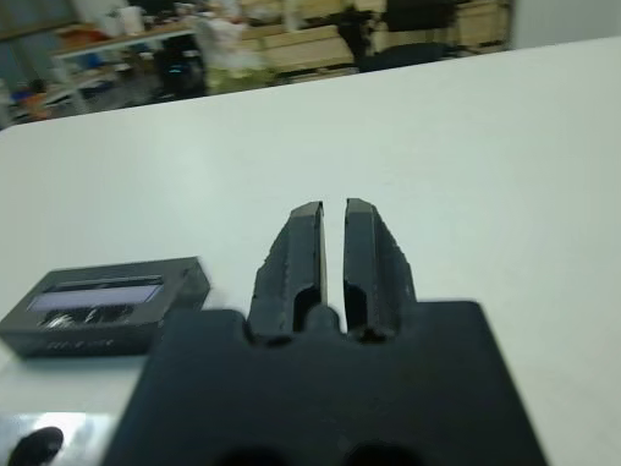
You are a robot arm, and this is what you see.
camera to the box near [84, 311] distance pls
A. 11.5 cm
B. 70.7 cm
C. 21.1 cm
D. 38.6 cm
C.
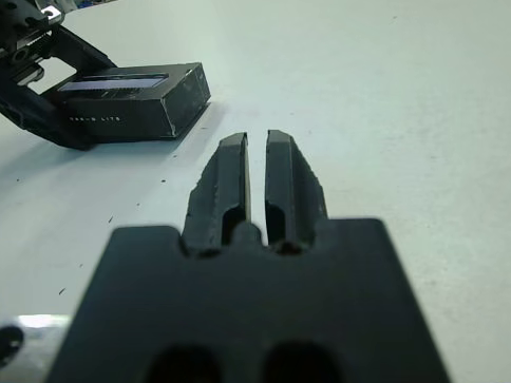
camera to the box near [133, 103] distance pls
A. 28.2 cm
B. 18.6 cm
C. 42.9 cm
B.
